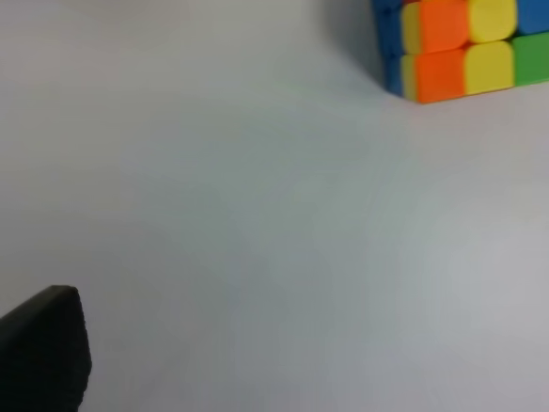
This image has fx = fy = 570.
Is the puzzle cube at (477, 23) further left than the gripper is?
No
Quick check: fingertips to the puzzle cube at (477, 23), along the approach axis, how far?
Around 4.8 in
